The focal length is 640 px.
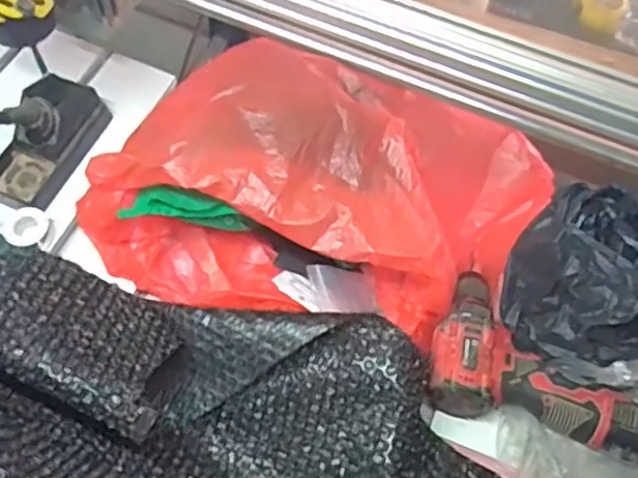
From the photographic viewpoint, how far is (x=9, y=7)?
1.783 ft

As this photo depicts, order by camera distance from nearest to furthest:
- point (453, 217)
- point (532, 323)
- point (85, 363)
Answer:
point (85, 363) < point (532, 323) < point (453, 217)

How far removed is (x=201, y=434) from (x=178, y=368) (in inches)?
2.41

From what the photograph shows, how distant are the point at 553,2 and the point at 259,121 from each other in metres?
0.591

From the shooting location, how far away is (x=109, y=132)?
0.763m

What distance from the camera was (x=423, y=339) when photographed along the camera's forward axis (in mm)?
623

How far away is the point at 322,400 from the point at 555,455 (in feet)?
0.720

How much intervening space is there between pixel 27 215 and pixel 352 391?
0.386 m

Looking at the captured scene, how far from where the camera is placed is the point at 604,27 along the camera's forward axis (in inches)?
34.14

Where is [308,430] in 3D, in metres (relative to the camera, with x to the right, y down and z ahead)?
(-0.009, 0.168, 0.572)

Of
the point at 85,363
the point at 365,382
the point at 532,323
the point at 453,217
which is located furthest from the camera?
the point at 453,217

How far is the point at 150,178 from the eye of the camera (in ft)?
1.855

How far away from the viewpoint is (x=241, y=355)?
582 millimetres

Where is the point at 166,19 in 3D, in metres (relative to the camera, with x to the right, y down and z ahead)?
(-0.230, -0.332, 0.950)

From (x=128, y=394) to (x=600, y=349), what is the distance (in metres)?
0.410

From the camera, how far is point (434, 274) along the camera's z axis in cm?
56.8

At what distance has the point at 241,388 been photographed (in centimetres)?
58.3

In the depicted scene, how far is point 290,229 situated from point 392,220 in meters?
0.091

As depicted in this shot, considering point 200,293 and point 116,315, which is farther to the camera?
point 200,293

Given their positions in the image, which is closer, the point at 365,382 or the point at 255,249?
the point at 365,382

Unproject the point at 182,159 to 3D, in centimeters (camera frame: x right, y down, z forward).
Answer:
(-11.8, -6.9, 55.2)

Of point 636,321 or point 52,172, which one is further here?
point 52,172

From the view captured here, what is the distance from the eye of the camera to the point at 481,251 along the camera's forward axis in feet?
2.290
